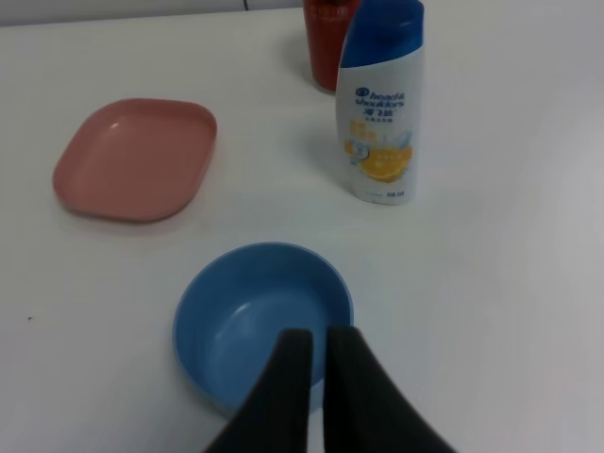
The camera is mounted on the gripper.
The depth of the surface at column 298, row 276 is 40.3 centimetres.
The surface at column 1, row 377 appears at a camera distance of 41.1 centimetres.
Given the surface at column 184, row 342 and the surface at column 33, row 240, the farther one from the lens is the surface at column 33, row 240.
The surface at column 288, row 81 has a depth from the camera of 57.1 centimetres.
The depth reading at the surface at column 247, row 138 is 52.9 centimetres.
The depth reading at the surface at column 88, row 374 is 40.5 centimetres.
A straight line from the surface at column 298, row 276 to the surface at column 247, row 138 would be 17.8 centimetres long.
